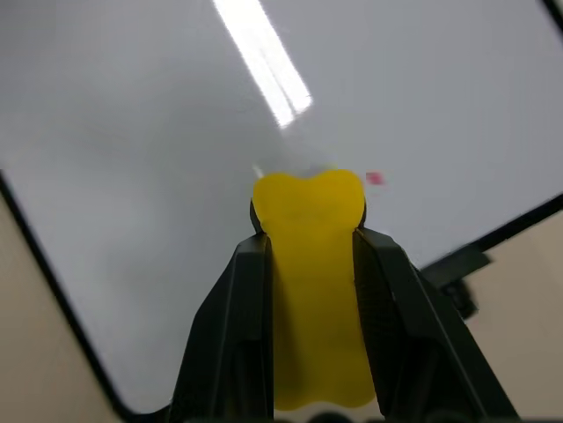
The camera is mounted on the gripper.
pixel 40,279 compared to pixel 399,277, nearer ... pixel 399,277
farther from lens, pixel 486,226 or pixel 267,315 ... pixel 486,226
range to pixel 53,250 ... 11.9 centimetres
